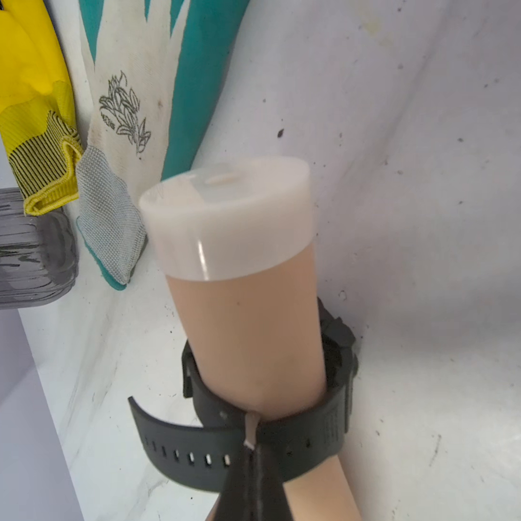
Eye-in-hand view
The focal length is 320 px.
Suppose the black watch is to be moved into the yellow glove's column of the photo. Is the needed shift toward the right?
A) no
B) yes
A
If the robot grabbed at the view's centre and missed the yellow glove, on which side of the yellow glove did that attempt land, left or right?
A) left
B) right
B
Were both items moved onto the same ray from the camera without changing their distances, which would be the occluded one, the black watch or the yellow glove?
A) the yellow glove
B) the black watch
A
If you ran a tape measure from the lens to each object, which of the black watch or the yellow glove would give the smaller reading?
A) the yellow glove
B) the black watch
B
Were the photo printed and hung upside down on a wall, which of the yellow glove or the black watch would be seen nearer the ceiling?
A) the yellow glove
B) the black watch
B
